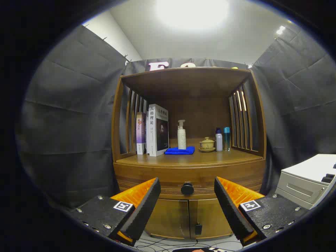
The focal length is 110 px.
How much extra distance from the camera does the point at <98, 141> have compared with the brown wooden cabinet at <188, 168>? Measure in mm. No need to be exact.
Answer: 561mm.
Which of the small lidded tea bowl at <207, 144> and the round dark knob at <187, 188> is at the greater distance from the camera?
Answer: The small lidded tea bowl.
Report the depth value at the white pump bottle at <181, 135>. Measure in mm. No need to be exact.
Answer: 587mm.
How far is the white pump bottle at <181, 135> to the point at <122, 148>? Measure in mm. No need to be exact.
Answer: 700mm.
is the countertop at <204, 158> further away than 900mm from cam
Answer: No.
